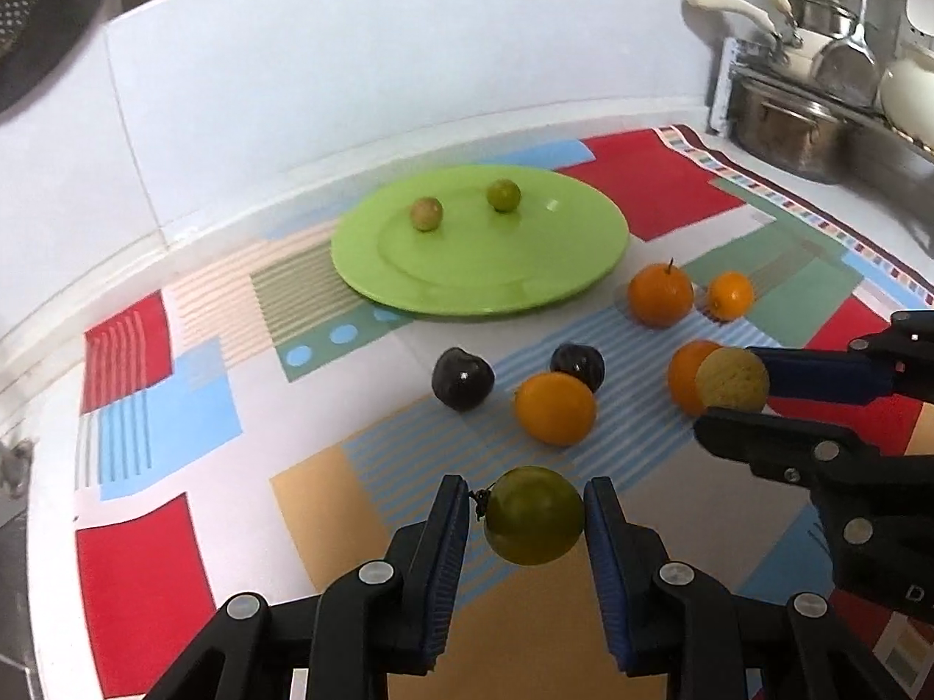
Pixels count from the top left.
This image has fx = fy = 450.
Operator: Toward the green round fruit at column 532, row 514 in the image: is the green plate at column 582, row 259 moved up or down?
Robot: Down
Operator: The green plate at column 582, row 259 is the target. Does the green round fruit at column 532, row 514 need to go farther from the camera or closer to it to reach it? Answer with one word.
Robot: Farther
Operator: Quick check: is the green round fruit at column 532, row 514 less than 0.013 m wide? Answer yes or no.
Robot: No
